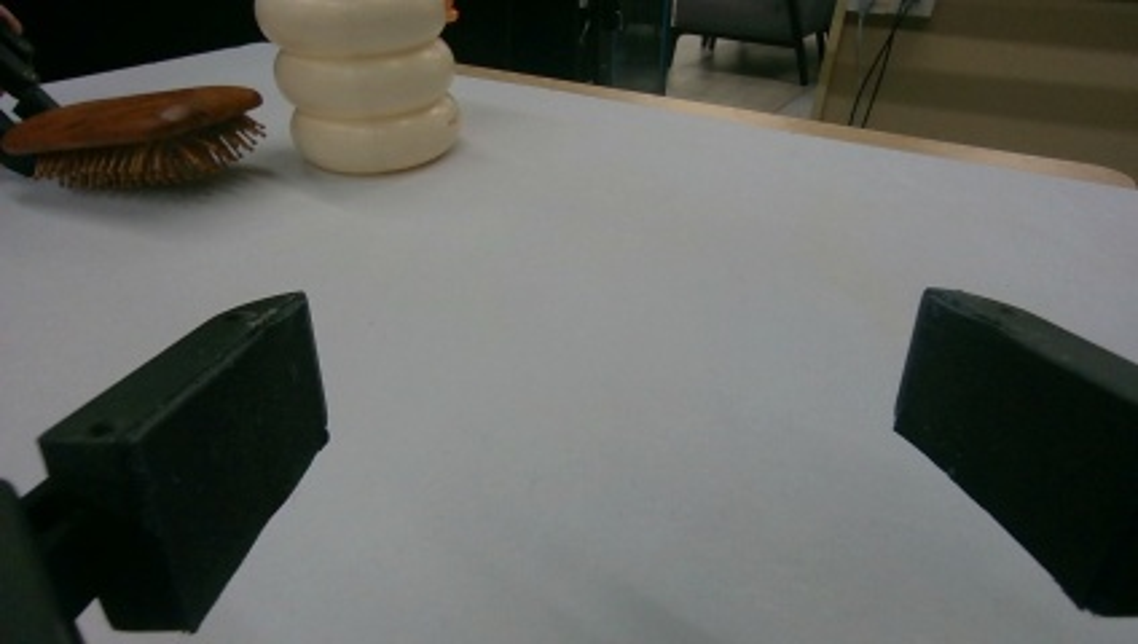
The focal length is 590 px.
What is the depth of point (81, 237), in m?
0.289
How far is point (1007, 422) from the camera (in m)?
0.074
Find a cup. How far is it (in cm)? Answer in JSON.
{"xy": [360, 84], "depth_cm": 31.4}
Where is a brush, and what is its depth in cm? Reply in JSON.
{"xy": [132, 132], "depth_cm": 29.0}
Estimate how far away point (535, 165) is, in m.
0.360
